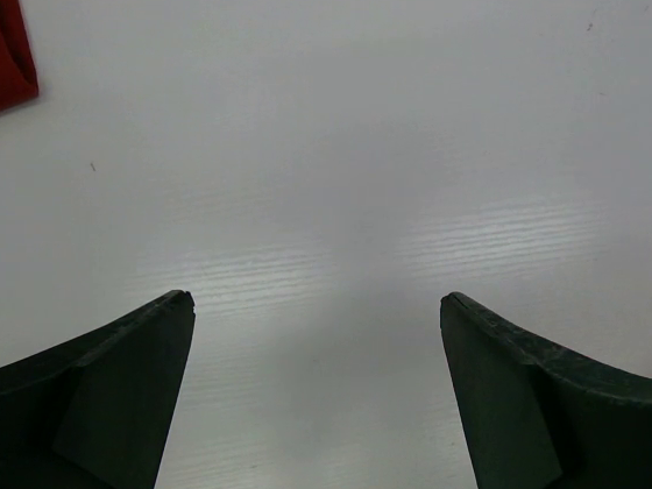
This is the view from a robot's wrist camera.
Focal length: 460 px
How far into the scene is pixel x=503, y=447, counting from the camera?
A) 9.4 cm
B) 13.4 cm
A)
From this vantage point, how far off is pixel x=54, y=115?
A) 31.6 cm
B) 15.0 cm
C) 66.4 cm
A)
Camera-to-pixel x=165, y=212 range?
A) 30.8 cm
B) 7.4 cm
C) 15.1 cm
A)
